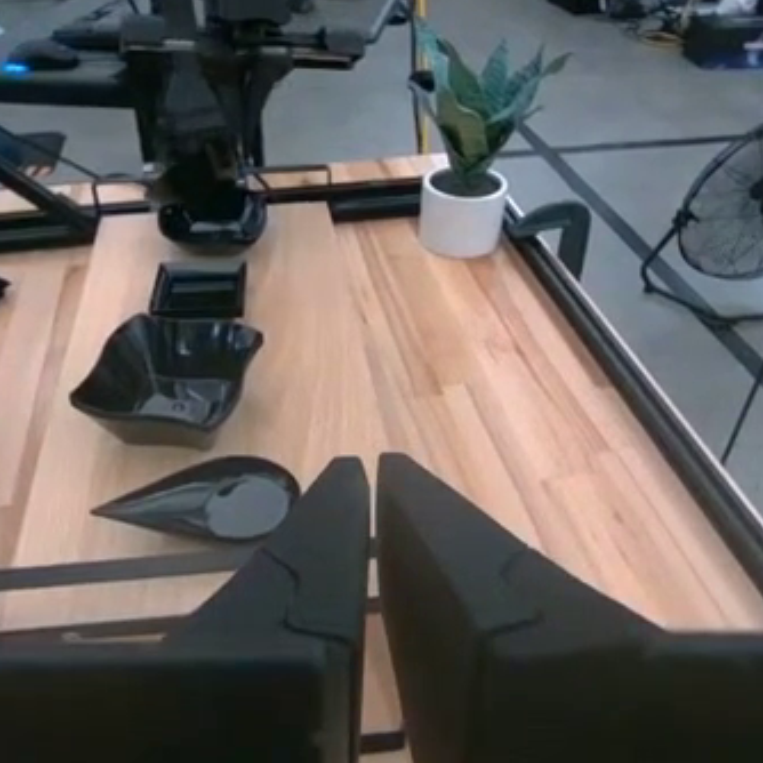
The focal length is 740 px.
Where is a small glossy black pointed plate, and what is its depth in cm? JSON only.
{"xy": [225, 501], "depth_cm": 35.9}
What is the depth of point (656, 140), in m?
3.196
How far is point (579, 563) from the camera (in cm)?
52.3
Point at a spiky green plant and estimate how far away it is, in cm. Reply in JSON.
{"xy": [478, 103], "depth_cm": 74.6}
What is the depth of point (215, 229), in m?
0.562
